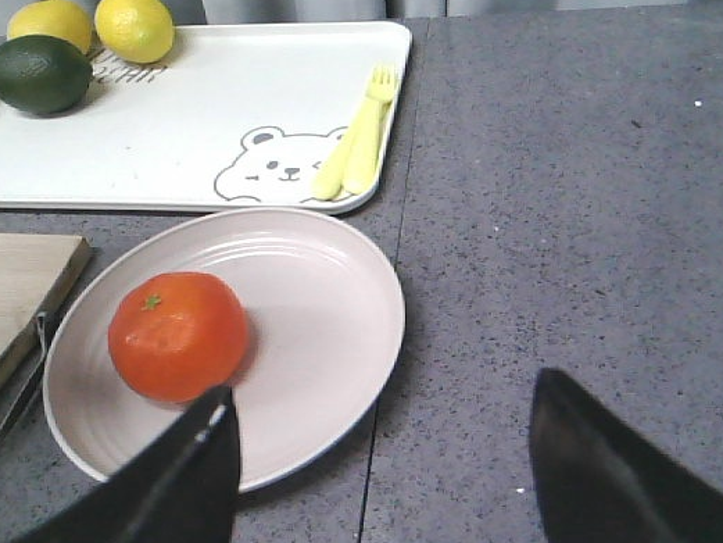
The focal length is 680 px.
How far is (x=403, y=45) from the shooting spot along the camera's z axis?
2.016 ft

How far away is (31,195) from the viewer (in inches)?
20.89

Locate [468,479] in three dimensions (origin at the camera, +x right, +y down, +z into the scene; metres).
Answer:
(0.051, 0.099, 0.332)

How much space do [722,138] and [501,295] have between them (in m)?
0.219

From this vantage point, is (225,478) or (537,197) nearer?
(225,478)

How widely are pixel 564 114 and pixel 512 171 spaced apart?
0.081 meters

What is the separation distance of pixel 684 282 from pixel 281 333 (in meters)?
0.239

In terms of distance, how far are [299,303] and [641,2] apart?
0.471 meters

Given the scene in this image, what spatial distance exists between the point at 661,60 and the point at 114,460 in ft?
1.660

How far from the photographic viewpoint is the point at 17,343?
0.415 meters

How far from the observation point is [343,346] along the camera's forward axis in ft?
1.287

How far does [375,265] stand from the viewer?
16.04 inches

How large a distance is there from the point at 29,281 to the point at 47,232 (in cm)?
6.5

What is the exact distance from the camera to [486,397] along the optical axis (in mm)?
362

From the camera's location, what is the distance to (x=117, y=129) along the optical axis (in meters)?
0.581

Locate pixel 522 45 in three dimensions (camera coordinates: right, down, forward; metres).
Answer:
(0.145, -0.203, 0.605)

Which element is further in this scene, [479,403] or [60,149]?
[60,149]

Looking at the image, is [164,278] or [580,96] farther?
[580,96]

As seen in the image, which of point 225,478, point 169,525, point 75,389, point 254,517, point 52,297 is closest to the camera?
point 169,525

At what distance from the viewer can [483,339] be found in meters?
0.388

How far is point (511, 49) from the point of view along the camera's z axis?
60.3cm

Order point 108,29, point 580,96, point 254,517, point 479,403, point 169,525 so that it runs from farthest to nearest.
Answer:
point 108,29 > point 580,96 > point 479,403 > point 254,517 > point 169,525

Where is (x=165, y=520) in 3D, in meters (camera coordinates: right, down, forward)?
(-0.022, 0.028, 0.080)
